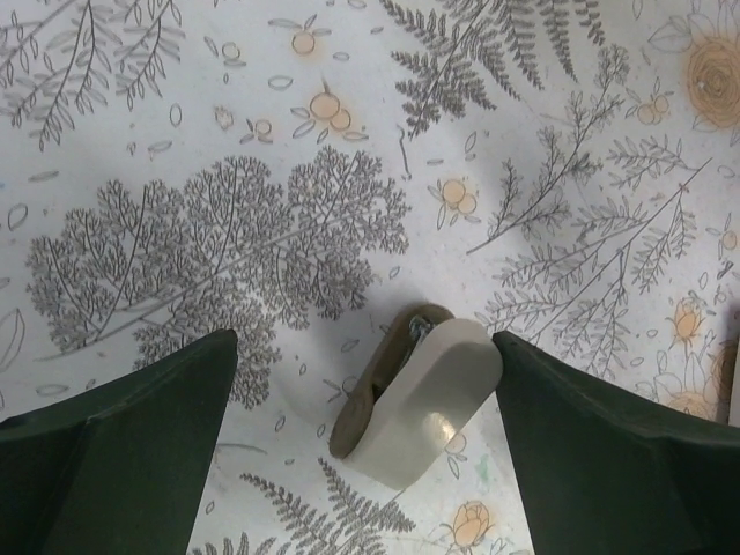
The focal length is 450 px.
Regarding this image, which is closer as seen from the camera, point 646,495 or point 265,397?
point 646,495

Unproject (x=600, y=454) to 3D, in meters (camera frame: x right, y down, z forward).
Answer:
(0.041, 0.031, 0.080)

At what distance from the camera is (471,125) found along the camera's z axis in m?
0.18

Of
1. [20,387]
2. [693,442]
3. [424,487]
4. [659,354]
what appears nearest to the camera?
[693,442]

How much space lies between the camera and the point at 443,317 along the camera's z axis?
17.9cm

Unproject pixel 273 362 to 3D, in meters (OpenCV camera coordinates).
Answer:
(-0.036, 0.029, 0.164)

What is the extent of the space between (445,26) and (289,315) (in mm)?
131

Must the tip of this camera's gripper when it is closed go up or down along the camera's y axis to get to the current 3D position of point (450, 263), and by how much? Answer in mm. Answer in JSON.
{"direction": "up", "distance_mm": 27}

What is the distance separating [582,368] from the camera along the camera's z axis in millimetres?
198

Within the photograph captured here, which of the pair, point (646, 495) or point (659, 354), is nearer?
point (646, 495)

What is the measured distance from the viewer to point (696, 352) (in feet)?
0.71

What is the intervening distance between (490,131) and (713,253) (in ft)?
0.43

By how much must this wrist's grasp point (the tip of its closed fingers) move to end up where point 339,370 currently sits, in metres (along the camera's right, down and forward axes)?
(-0.009, 0.014, 0.021)

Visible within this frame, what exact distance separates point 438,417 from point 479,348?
2.8cm

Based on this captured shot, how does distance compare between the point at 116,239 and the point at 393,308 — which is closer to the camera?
the point at 116,239

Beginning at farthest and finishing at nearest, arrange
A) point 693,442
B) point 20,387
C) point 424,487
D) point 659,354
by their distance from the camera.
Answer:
point 659,354 → point 424,487 → point 20,387 → point 693,442

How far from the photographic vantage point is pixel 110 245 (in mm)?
149

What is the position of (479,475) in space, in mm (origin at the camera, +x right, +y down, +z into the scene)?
(44, 80, 186)

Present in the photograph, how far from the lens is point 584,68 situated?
197 millimetres

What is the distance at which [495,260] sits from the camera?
7.34 inches

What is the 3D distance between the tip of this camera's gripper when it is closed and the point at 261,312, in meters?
0.04

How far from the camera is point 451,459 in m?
0.18

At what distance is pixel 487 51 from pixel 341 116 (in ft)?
0.23

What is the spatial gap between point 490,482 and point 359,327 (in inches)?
3.45

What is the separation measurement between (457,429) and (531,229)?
92 mm

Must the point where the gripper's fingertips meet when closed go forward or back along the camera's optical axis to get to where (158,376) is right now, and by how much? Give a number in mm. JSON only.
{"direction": "back", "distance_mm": 47}

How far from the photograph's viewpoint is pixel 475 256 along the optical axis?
18.4 cm
